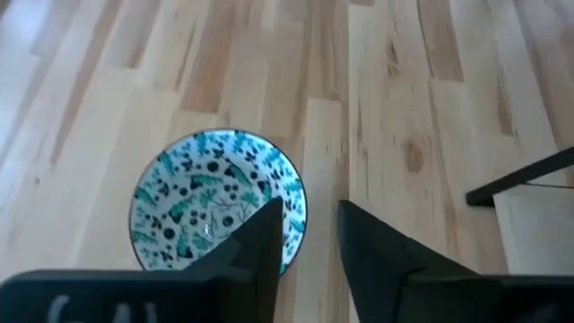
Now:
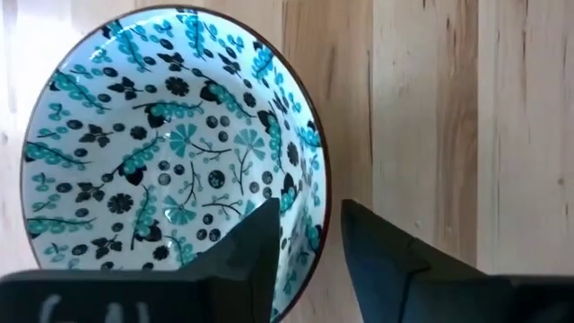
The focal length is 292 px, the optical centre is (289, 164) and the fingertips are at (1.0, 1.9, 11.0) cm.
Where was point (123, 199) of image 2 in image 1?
[170, 231]
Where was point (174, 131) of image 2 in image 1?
[203, 192]
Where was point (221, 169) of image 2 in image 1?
[230, 215]
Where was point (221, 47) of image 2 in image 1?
[250, 148]
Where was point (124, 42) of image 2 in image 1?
[200, 142]
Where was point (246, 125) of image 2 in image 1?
[248, 189]
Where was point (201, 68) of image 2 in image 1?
[231, 158]
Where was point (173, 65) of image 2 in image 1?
[216, 155]
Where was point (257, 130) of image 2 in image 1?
[255, 192]
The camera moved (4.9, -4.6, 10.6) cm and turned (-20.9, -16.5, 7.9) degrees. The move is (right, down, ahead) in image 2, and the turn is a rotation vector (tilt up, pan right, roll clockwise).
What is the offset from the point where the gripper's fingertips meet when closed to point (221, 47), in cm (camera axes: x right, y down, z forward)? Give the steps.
In image 1: (250, 148)
Lens distortion: small
Without the rotation = (250, 148) rotated by (20.9, 16.5, -7.9) degrees = (326, 33)
Shift in x = 326 - 221 = 105 px
Pixels from centre = 326 - 289 = 37 px
Depth = (focal length · move right - pixels from centre · move ahead) / shift = (292 · 4.9 - 37 · 10.6) / 105 = (1430.8 - 392.2) / 105 = 1038.6 / 105 = 9.9 cm
Right of the camera = (x - centre x) · depth / focal length = (221 - 289) · 9.9 / 292 = -2.3 cm
Down from the camera = (y - centre y) · depth / focal length = (47 - 164) · 9.9 / 292 = -4.0 cm
From the fingertips = (right, down, depth) - fingertips = (-2.3, -4.0, 9.9) - (1.0, 1.9, 11.0) = (-3.3, -5.9, -1.1) cm
Would closing now pinch that exact spot? no
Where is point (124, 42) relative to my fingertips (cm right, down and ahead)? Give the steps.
In image 1: (200, 142)
Lens distortion: small
Without the rotation = (200, 142) rotated by (20.9, 16.5, -7.9) degrees = (273, 38)
Shift in x = 273 - 124 = 149 px
Pixels from centre = 273 - 289 = -16 px
Depth = (focal length · move right - pixels from centre · move ahead) / shift = (292 · 4.9 - (-16) · 10.6) / 149 = (1430.8 - (-169.6)) / 149 = 1600.4 / 149 = 10.7 cm
Right of the camera = (x - centre x) · depth / focal length = (124 - 289) · 10.7 / 292 = -6.0 cm
Down from the camera = (y - centre y) · depth / focal length = (42 - 164) · 10.7 / 292 = -4.5 cm
From the fingertips = (right, down, depth) - fingertips = (-6.0, -4.5, 10.7) - (1.0, 1.9, 11.0) = (-7.0, -6.4, -0.3) cm
Would closing now pinch that exact spot? no
